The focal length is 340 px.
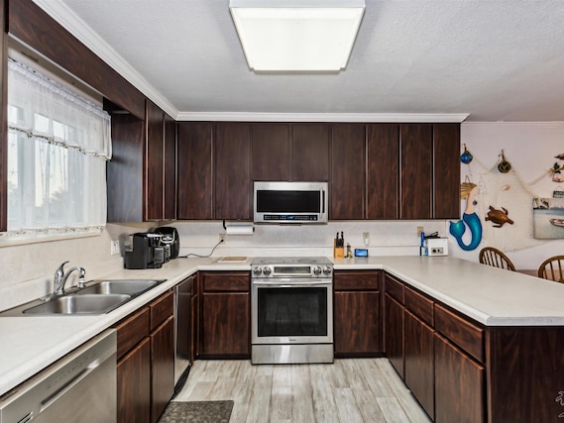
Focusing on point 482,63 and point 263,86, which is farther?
point 263,86

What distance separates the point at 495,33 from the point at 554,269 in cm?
279

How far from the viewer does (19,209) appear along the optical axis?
1.81 metres

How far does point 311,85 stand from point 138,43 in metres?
1.21

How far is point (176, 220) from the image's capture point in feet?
11.2

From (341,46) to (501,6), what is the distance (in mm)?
763

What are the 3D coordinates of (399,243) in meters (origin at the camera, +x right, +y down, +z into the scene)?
(1.28, 0.34, 3.60)

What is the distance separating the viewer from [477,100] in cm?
286

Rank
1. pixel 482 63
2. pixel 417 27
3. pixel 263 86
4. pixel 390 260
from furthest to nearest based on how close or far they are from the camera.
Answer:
pixel 390 260 > pixel 263 86 > pixel 482 63 > pixel 417 27

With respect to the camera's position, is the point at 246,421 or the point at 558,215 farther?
the point at 558,215

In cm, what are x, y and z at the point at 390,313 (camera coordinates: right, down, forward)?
(93, 88, 286)

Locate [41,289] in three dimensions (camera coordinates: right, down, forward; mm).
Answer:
(-1356, 442, 1952)

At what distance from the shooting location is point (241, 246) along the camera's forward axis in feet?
11.9

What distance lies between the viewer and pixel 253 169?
3347 mm

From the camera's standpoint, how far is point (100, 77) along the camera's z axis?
205 centimetres

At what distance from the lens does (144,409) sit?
1913 mm

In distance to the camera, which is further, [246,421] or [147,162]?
[147,162]

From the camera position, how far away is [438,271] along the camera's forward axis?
2.58 m

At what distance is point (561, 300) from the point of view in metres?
1.64

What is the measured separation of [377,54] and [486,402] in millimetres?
1950

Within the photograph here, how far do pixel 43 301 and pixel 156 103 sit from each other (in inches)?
68.6

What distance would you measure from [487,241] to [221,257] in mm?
2862

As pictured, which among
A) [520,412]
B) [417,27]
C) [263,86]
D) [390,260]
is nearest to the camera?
[520,412]
